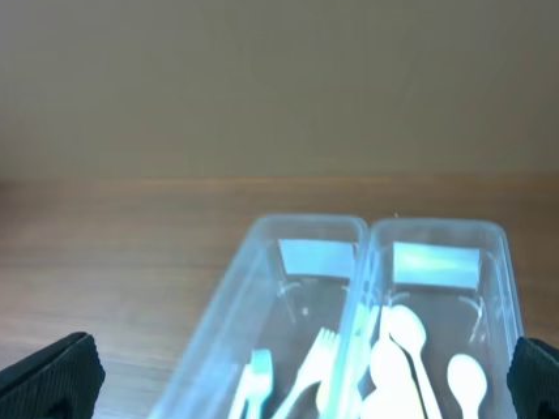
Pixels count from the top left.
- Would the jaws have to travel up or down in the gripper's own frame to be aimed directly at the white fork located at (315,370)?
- Down.
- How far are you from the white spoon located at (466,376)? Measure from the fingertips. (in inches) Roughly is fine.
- About 14 in.
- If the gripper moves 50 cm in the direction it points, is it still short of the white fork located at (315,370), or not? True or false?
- False.
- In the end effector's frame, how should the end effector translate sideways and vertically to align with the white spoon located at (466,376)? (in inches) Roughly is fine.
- Right: 6 in, then down: 9 in.
